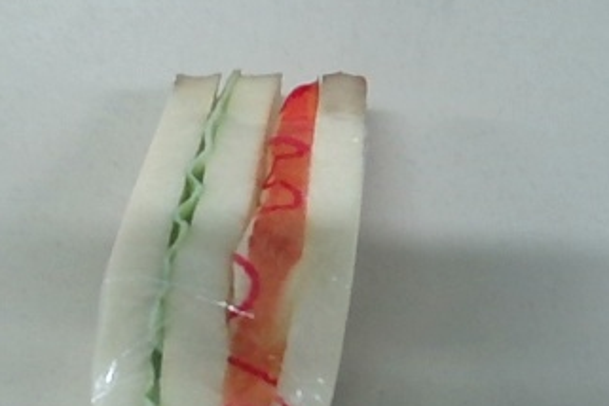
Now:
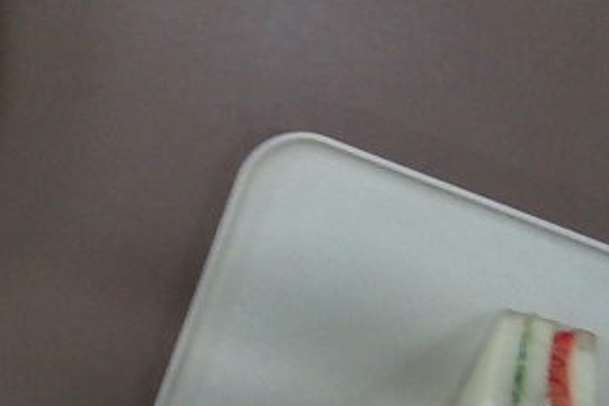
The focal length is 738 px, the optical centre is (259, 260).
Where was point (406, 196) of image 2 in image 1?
out of view
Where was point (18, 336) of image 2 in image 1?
out of view
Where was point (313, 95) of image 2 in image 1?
out of view
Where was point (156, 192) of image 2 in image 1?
out of view
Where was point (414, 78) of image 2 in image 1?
out of view
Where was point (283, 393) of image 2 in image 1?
out of view
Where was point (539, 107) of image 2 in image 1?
out of view
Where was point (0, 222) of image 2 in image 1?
out of view
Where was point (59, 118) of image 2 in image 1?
out of view
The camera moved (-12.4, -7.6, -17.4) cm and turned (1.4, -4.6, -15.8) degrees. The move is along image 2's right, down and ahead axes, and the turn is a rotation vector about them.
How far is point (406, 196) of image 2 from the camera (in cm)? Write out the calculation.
Same point in image 1: out of view, so can't triangulate
Depth ≈ 37.6 cm
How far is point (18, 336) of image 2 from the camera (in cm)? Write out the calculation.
Same point in image 1: out of view, so can't triangulate
Depth ≈ 41.2 cm
